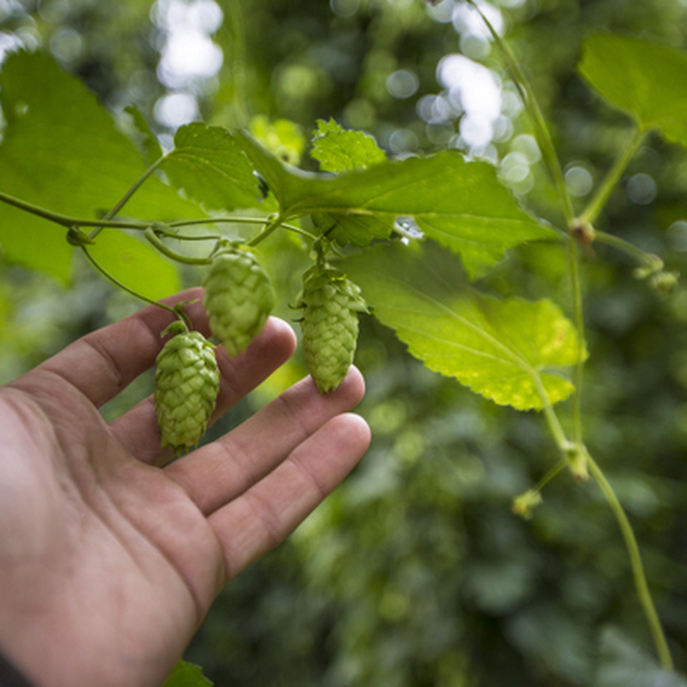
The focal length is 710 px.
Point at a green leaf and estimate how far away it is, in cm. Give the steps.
Pixel: (415, 195)
Edges: (251, 161), (554, 232)
Size in the image = √((554 - 251)² + (232 - 161)²) = 311 px
True size ≈ 8.7 cm
Distance = focal length × true size / size in the image = 710 × 8.7 / 311 = 19.9 cm
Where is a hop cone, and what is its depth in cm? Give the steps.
Pixel: (184, 387)
Edges: (181, 321), (181, 452)
Size in the image = 452 - 321 = 131 px
True size ≈ 4.0 cm
Distance = focal length × true size / size in the image = 710 × 4.0 / 131 = 21.7 cm
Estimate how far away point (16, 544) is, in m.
0.202
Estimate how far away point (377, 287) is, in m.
0.232
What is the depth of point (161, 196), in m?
0.268
